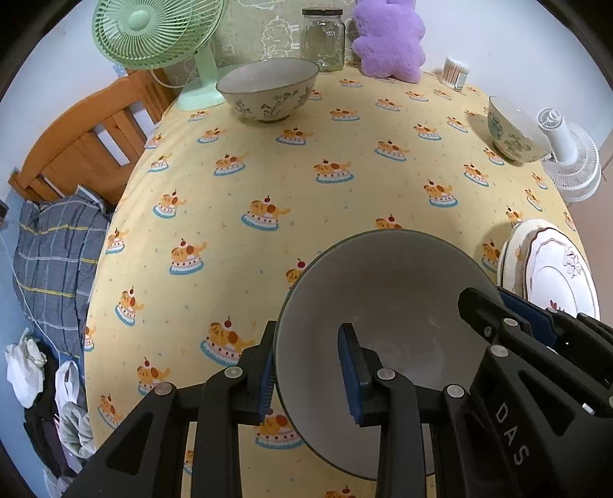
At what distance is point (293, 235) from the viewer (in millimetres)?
196

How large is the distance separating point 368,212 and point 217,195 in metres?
0.148

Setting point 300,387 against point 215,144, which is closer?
point 300,387

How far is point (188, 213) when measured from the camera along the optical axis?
212 mm

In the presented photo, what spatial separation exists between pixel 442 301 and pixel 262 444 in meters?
0.157

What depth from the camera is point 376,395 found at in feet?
0.231

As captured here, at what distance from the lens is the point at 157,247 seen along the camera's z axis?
199 mm

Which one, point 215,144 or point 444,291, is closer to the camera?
point 444,291

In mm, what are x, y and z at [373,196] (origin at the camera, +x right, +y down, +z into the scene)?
(61, -67, 209)

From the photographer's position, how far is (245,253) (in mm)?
192

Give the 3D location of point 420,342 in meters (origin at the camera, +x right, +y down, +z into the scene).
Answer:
(0.068, 0.046, 0.128)

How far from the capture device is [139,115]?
1.304ft

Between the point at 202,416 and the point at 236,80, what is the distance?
340 millimetres

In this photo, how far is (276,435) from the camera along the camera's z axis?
137 millimetres

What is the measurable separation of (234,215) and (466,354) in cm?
21.4

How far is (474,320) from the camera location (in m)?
0.098

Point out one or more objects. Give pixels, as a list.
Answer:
- grey floral bowl (267, 89)
- green fan (157, 34)

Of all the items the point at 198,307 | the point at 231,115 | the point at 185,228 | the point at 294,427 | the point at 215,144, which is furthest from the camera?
the point at 231,115
